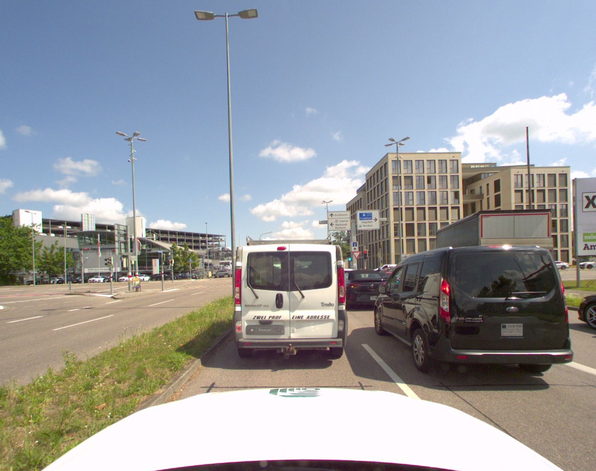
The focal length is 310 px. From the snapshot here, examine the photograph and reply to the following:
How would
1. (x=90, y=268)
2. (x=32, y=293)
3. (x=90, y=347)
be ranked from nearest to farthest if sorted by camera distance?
(x=90, y=347)
(x=32, y=293)
(x=90, y=268)

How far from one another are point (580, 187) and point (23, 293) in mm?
49952

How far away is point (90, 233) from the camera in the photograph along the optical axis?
72641 mm

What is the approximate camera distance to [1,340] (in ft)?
25.1

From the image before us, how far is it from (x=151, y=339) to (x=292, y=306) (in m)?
3.14

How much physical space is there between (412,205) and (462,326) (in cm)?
7242

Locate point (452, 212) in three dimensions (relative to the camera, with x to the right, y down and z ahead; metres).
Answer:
(34.88, -4.75, 72.64)

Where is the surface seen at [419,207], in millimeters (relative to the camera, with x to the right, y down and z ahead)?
(27351, -6002, 72468)

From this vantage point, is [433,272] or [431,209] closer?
[433,272]

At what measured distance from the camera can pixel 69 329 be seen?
8.62m

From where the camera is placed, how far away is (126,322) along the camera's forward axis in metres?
9.61

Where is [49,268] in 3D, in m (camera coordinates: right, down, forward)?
(-44.02, 5.87, 53.97)

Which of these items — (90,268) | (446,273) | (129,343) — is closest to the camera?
(446,273)

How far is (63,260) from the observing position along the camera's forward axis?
52.8 metres

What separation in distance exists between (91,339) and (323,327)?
5893 mm

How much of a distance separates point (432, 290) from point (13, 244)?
71680 mm

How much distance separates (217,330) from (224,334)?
0.64 feet

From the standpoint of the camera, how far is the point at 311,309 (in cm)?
488

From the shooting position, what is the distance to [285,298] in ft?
16.0

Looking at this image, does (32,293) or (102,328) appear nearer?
(102,328)

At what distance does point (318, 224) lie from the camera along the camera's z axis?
28988 millimetres

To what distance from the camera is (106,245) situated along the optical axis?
7256 centimetres

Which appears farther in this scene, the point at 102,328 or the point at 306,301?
the point at 102,328
